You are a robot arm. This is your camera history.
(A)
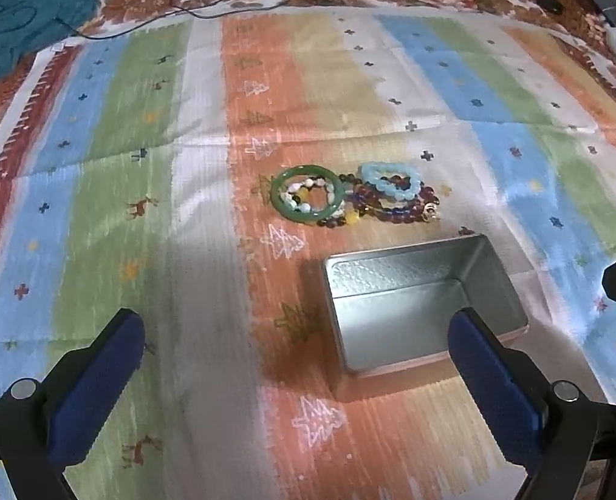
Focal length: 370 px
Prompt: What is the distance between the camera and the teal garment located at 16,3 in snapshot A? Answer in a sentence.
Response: The camera is 520 millimetres from the teal garment located at 16,3 in snapshot A.

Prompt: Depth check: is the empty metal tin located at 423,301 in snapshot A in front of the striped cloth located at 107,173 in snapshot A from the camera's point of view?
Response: yes

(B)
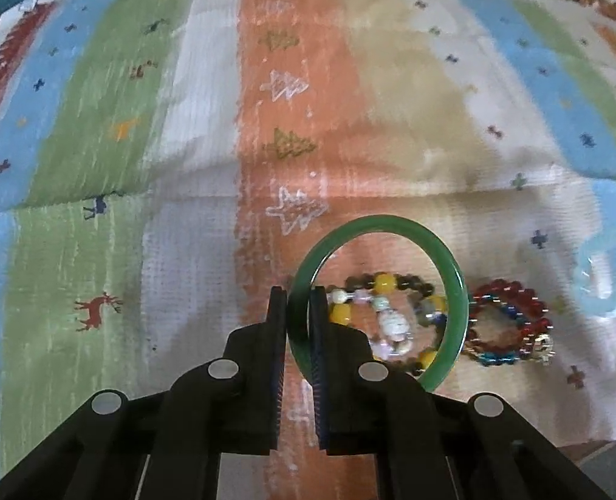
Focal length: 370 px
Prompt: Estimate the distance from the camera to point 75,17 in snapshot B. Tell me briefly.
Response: Roughly 353 millimetres from the viewpoint.

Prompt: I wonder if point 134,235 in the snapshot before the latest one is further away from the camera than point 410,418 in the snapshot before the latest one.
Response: yes

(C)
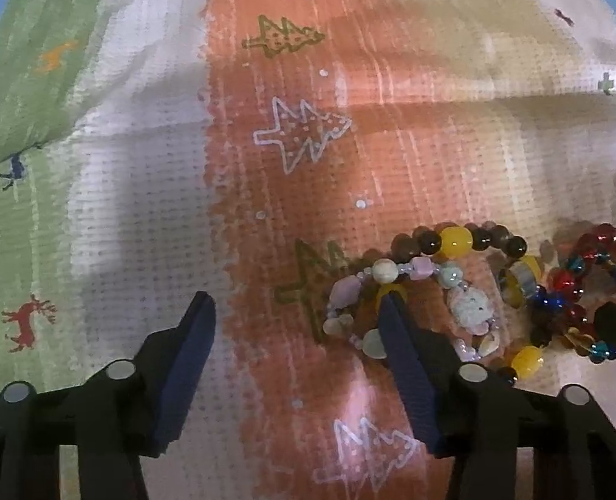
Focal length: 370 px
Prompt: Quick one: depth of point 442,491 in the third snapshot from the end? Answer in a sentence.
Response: It's 214 millimetres away.

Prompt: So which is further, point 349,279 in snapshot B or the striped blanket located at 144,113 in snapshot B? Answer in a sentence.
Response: I'd go with the striped blanket located at 144,113 in snapshot B.

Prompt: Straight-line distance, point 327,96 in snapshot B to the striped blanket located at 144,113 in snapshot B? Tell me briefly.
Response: Approximately 162 millimetres.

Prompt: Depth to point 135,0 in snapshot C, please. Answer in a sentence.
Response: It's about 173 millimetres away.

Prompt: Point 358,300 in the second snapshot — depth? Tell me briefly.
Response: Somewhere near 230 millimetres.

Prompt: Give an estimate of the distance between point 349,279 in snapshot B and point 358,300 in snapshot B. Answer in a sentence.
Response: The distance is about 16 millimetres.

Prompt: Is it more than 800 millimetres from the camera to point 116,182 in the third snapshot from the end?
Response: no

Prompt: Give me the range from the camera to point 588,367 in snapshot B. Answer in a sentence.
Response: The depth is 213 millimetres.

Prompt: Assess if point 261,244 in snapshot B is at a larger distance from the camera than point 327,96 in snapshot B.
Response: no

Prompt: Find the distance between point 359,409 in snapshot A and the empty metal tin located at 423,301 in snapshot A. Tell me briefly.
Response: Around 108 millimetres, point to point.

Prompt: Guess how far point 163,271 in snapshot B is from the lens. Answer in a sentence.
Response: It's 227 millimetres away.

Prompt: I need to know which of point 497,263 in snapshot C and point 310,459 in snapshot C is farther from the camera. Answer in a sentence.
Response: Point 497,263 in snapshot C sits farther back.

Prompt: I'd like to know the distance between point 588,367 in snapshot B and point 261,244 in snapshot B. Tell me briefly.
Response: 261 millimetres or so.

